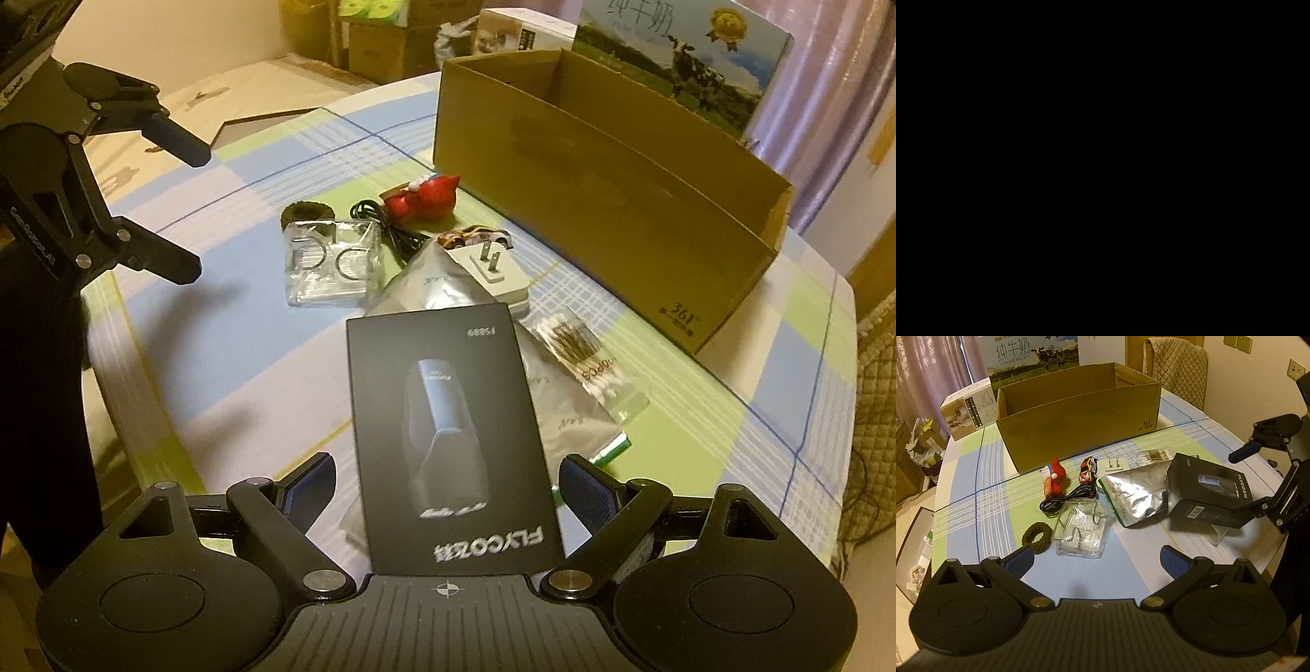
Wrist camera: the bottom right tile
Input: Say whether the tabletop seen at <981, 501> is located less than 19 centimeters from the camera that shot this.
Output: No.
Input: In this picture, how far from the camera is the point at <990, 408>, in cm? Roughly is fine.
Output: 48 centimeters.
Input: Depth to the point at <1036, 508>, please. I need it in cm. Roughly is fine.
Output: 32 centimeters.
Input: what is the distance from camera to the point at <1104, 585> minus the distance to the point at <1018, 642>
I need it in cm. Roughly is fine.
Output: 20 centimeters.
Input: For the point at <944, 568> and the silver foil pouch seen at <1137, 493>, which is farther from the camera?
Output: The silver foil pouch seen at <1137, 493>.
Input: How far from the camera would you say the point at <1117, 664> is, in cm? Roughly is fine.
Output: 3 centimeters.
Input: What's the straight distance from the silver foil pouch seen at <1137, 493> over to the point at <990, 408>, in cm? Roughly is fine.
Output: 51 centimeters.
Input: Find the distance between the point at <1038, 556> and the camera. I need it in cm. Roughly is fine.
Output: 27 centimeters.
